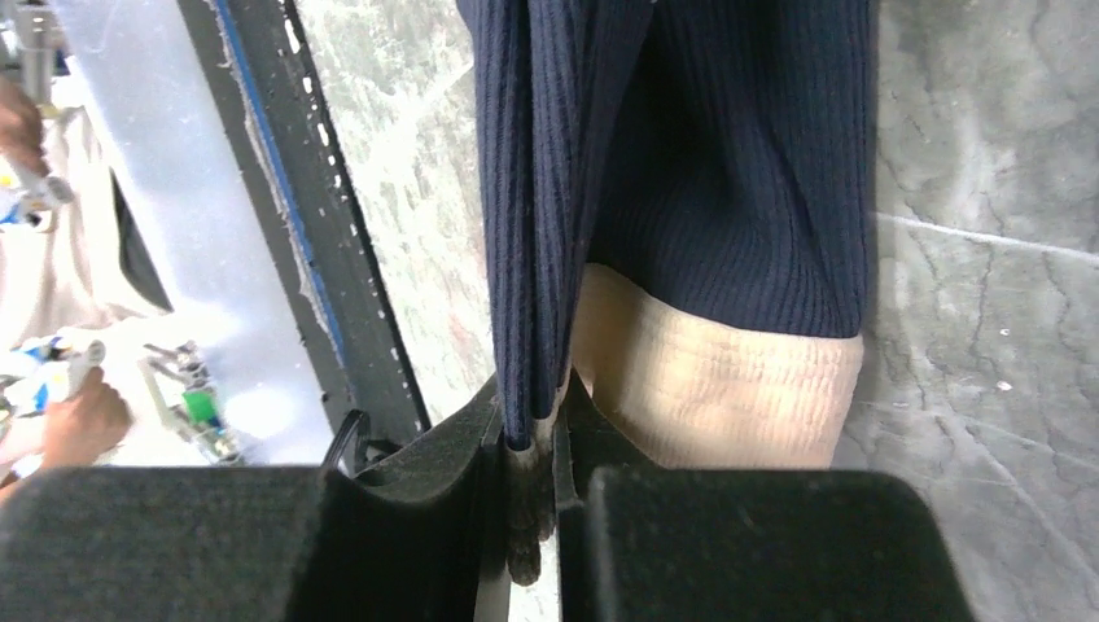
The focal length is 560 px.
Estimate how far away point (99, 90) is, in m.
0.54
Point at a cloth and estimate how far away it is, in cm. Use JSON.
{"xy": [677, 113], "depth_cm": 11.8}
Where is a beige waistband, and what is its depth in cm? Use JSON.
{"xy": [726, 398], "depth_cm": 12.2}
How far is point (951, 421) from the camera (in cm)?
10.7
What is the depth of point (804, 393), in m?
0.11
